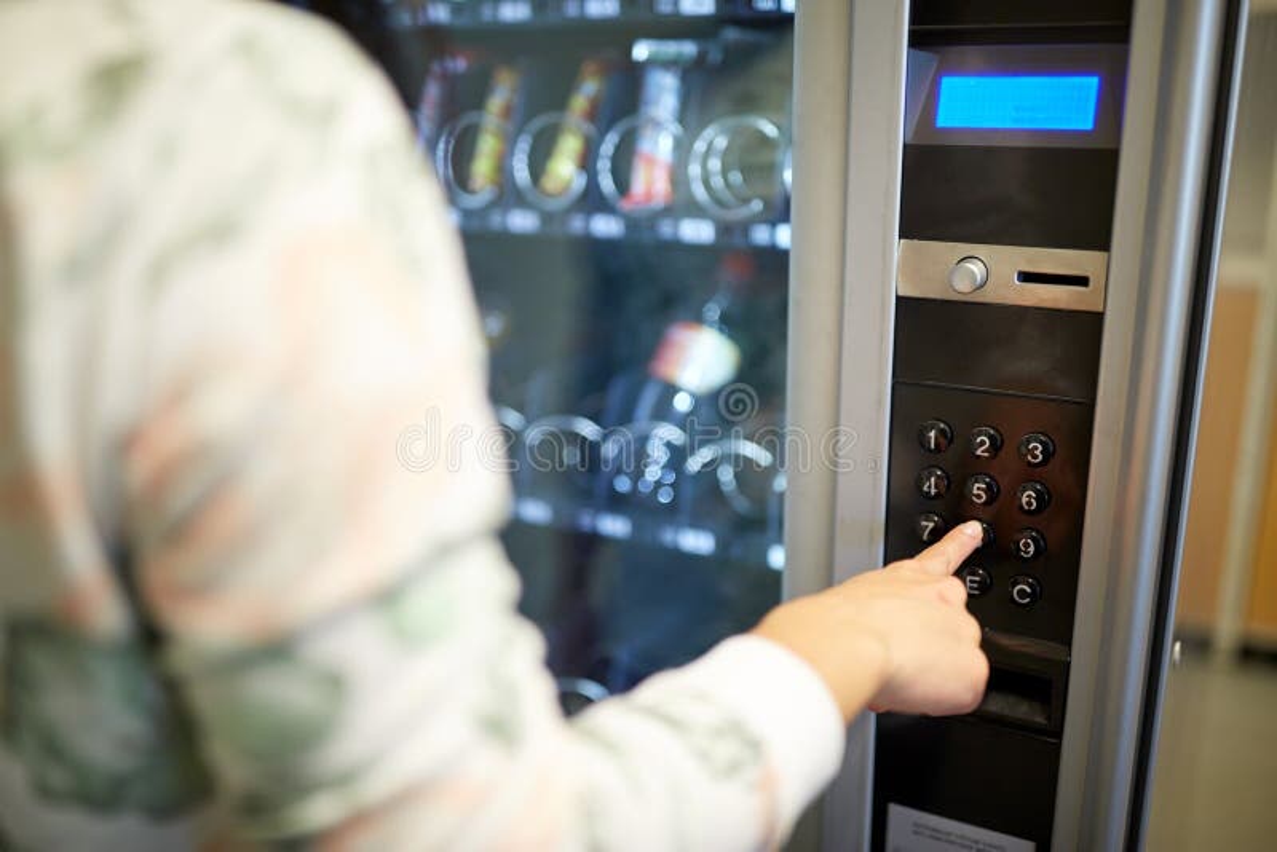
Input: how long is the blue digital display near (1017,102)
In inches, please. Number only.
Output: 2.9
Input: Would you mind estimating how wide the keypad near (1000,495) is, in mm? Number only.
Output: 107
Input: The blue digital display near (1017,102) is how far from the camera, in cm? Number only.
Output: 84.2
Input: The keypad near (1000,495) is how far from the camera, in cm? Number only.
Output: 88.3
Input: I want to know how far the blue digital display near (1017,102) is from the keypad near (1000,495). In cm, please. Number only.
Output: 18.7
